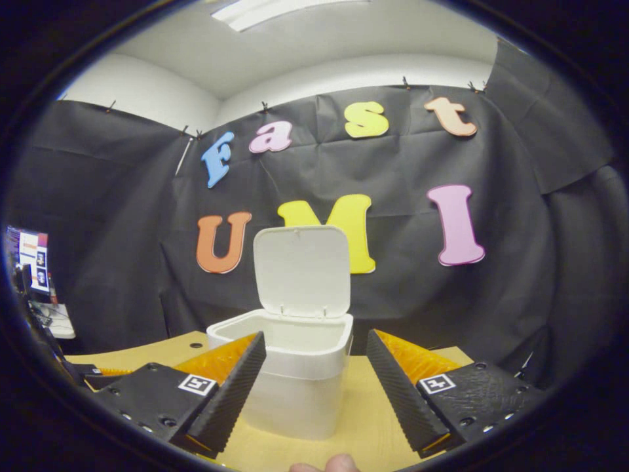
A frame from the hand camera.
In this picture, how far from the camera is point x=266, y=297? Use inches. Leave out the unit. 16.0
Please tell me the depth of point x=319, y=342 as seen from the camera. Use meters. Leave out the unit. 0.365
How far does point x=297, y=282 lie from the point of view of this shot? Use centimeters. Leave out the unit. 39.3
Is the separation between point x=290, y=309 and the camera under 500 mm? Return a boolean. True
